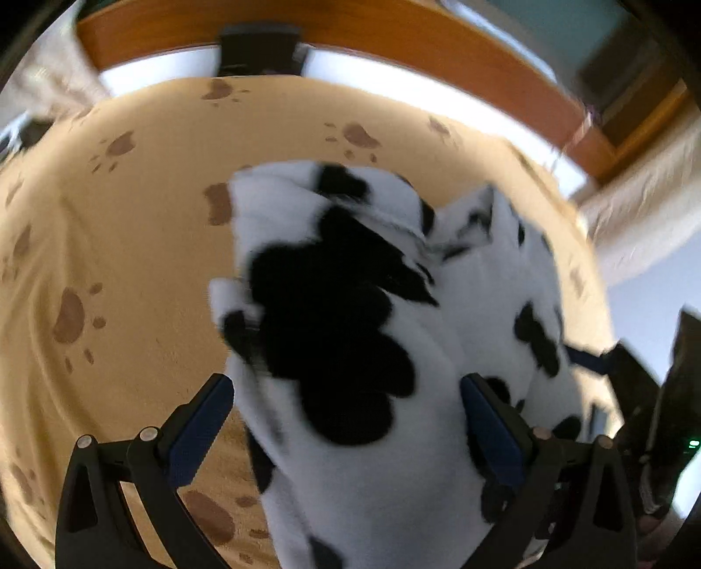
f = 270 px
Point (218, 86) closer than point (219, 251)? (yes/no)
No.
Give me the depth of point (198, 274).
17.6 cm.
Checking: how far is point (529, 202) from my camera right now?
35.8 cm.
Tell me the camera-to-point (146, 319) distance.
15.4 cm.
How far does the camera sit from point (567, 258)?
34.2 cm.
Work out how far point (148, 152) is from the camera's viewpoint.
19.8 cm.
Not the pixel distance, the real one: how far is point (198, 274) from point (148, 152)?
17.2 cm.
